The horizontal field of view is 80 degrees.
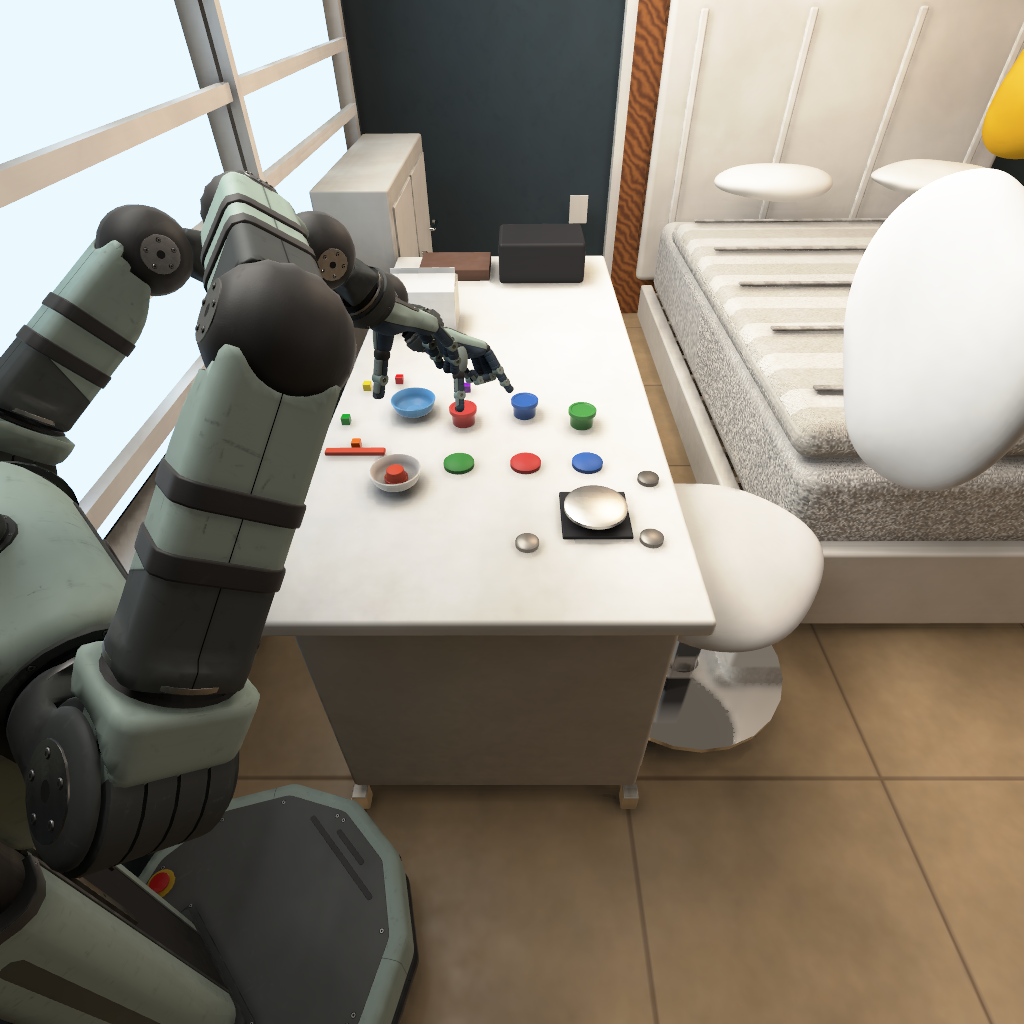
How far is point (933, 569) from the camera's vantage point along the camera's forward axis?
1577 millimetres

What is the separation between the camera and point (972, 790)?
143.3cm

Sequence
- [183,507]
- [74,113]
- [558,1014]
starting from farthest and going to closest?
[558,1014] → [74,113] → [183,507]

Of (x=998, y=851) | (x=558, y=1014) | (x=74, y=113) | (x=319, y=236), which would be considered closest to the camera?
(x=319, y=236)

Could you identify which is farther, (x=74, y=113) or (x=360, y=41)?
(x=360, y=41)

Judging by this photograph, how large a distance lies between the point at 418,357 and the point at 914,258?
3.390 ft

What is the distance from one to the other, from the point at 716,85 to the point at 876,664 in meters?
2.49

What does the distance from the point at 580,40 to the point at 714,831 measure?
3.14m

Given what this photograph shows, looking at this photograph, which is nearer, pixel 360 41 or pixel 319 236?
pixel 319 236

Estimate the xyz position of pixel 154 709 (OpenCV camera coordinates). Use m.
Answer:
(-0.206, 0.114, 0.348)

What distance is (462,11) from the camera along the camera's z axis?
8.669 ft

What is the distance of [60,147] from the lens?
863 mm

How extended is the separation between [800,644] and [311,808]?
1366 millimetres

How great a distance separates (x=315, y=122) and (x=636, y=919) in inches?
102.97

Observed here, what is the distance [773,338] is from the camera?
1.77 metres

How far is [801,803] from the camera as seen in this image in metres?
1.41

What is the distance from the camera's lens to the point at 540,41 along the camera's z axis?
106.71 inches

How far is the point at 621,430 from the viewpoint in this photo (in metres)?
1.26

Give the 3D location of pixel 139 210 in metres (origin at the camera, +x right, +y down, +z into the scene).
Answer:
(-0.384, -0.311, 0.622)

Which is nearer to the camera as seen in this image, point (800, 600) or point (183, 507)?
point (183, 507)

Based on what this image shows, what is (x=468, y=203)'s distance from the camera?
3159 mm

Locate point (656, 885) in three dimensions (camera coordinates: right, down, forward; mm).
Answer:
(309, 798, 1290)

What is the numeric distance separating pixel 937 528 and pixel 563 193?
2456 millimetres
